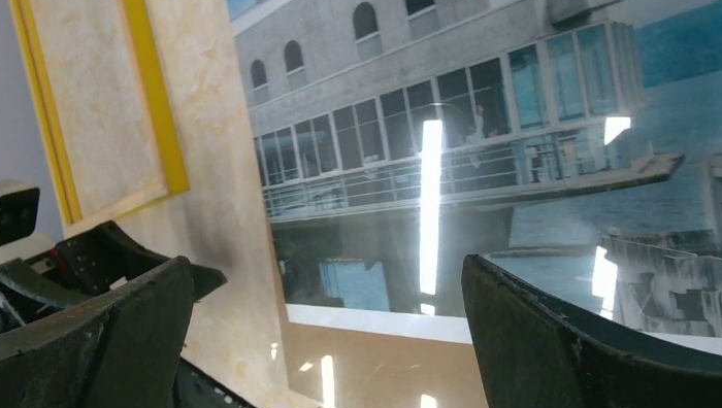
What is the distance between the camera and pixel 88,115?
Somewhere near 53.4 cm.

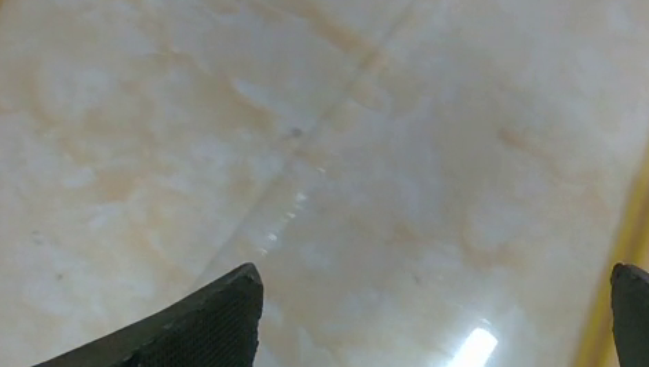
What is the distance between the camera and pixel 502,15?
Somewhere near 27.7 cm.

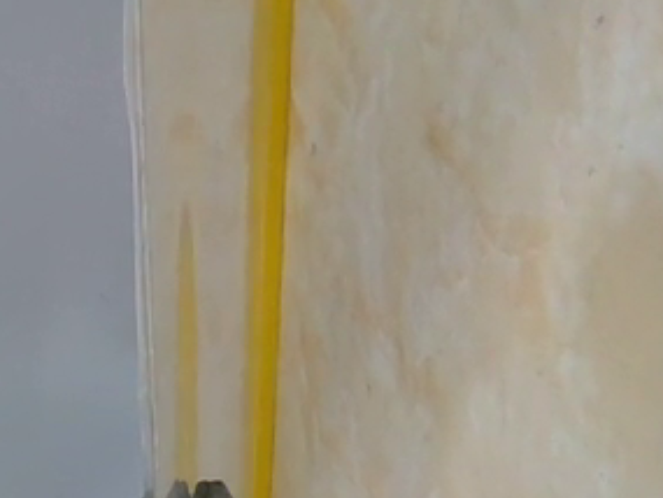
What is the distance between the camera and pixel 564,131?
Somewhere near 19.1 cm.

